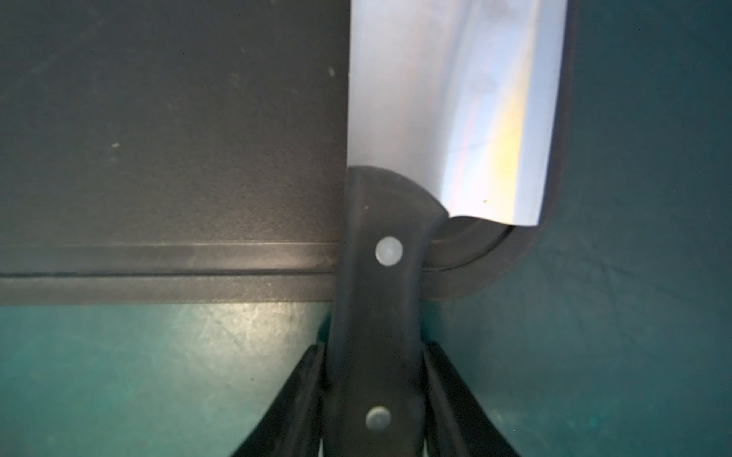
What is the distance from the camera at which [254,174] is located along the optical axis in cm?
8.9

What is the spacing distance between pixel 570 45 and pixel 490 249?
0.069 m

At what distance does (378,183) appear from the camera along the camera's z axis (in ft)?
0.250

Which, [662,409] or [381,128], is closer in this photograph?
[381,128]

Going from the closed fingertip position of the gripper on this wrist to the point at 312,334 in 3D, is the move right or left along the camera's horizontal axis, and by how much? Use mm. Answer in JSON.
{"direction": "left", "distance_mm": 20}

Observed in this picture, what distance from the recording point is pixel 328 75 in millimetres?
86

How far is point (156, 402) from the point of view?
0.326ft

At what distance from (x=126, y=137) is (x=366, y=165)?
0.082m

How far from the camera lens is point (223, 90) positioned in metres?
0.086

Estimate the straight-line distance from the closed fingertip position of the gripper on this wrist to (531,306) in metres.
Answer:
0.065

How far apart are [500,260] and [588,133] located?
0.051 m

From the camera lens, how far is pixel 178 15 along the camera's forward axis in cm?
8.3

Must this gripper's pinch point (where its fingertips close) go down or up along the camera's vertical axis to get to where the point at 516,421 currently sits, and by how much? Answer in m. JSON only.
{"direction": "down", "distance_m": 0.023}

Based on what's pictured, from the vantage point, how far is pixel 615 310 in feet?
0.315

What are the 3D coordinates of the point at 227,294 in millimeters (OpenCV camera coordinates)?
(-50, 25, 93)

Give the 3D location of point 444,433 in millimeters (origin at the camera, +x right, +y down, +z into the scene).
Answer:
(19, 47, 60)

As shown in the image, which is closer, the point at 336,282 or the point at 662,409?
the point at 336,282

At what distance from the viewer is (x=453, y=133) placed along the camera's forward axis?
0.260ft

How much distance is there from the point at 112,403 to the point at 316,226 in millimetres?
103

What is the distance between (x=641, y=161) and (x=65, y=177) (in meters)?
0.201

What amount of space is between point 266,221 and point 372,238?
0.133ft

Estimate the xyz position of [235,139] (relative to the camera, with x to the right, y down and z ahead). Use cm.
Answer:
(-4.4, -2.6, 8.7)

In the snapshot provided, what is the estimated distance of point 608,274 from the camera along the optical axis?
95mm

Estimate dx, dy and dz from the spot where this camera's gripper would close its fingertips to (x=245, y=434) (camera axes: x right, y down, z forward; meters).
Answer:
(-0.048, 0.028, 0.006)
